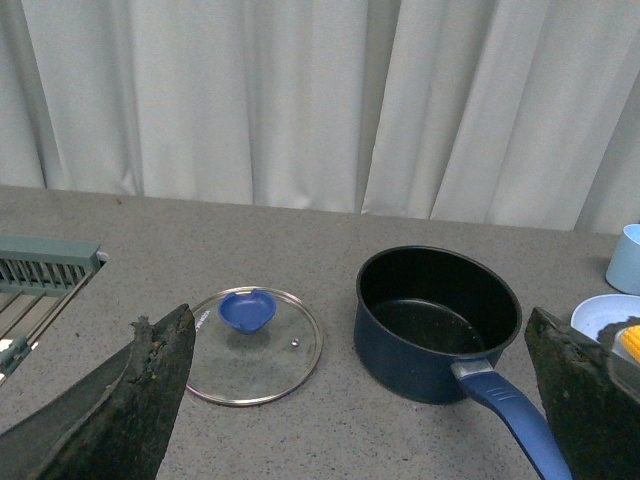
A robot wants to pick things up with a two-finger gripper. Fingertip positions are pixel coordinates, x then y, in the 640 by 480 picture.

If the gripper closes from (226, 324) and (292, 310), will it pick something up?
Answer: No

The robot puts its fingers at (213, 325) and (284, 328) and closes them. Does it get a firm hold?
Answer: Yes

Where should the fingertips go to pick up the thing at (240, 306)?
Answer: [[210, 331], [285, 325]]

